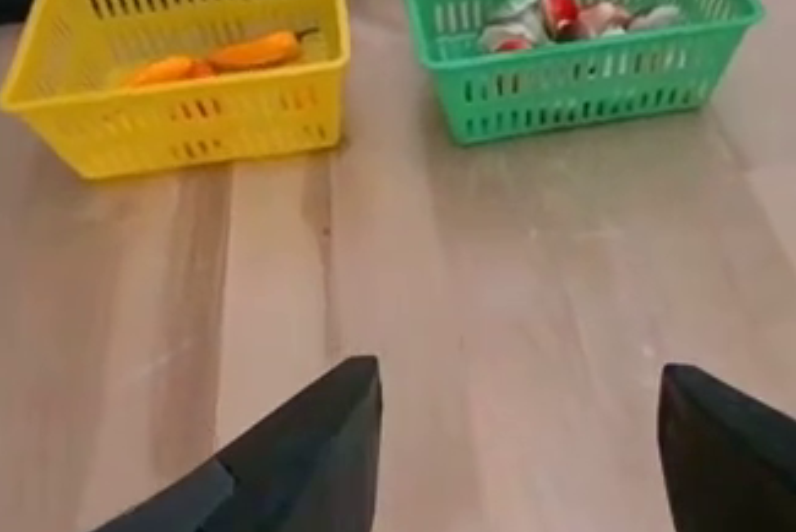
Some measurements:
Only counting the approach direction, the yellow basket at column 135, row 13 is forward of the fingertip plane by thirteen inches.
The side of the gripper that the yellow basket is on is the left.
